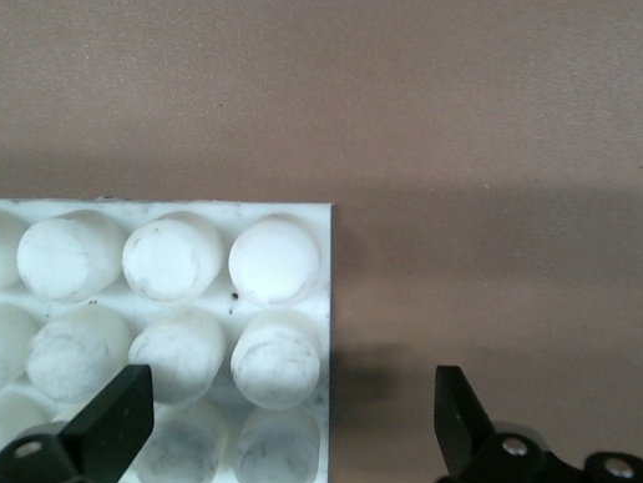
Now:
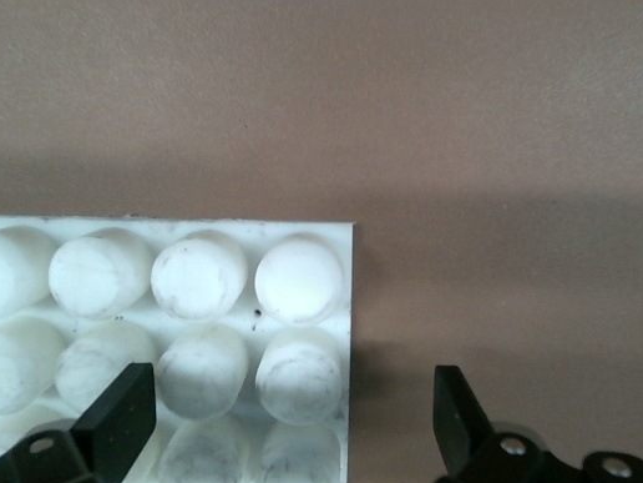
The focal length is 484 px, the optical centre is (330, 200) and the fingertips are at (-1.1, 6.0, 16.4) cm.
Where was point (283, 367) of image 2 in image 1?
[258, 350]
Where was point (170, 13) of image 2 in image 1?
out of view
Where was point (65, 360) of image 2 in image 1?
[35, 344]
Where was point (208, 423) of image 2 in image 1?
[183, 408]
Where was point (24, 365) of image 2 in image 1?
out of view
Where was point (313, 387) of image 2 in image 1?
[289, 370]
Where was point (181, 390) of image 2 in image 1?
[154, 373]
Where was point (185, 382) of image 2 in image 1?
[157, 366]
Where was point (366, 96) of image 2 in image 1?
[346, 76]
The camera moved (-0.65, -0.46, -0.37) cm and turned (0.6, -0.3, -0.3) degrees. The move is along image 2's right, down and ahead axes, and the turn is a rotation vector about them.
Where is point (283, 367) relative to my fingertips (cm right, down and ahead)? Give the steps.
Same point in image 1: (258, 350)
Lens distortion: small
With the camera's turn undone = (258, 350) rotated by (-0.6, 0.3, 0.3) degrees = (260, 355)
Shift in x = 260 - 283 = -23 px
Pixels from centre = 260 - 330 = -70 px
Depth = (focal length * move right - pixels from centre * move ahead) / shift = (484 * (-0.65) - (-70) * (-0.37)) / (-23) = (-314.6 - 25.9) / (-23) = -340.5 / (-23) = 14.8 cm
Right of the camera = (x - centre x) * depth / focal length = (283 - 330) * 14.8 / 484 = -1.4 cm
Down from the camera = (y - centre y) * depth / focal length = (367 - 200) * 14.8 / 484 = 5.1 cm
From the fingertips = (right, down, depth) - fingertips = (-1.4, 5.1, 14.8) - (-1.1, 6.0, 16.4) = (-0.3, -0.9, -1.6) cm
Between the fingers? maybe
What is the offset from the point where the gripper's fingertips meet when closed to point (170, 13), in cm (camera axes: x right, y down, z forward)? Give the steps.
Same point in image 1: out of view, so can't triangulate
Depth by eye: about 15.5 cm
Right of the camera = (x - centre x) * depth / focal length = (170 - 330) * 15.5 / 484 = -5.1 cm
Down from the camera = (y - centre y) * depth / focal length = (13 - 200) * 15.5 / 484 = -6.0 cm
From the fingertips = (right, down, depth) - fingertips = (-5.1, -6.0, 15.5) - (-1.1, 6.0, 16.4) = (-4.0, -12.0, -0.9) cm
Between the fingers? no
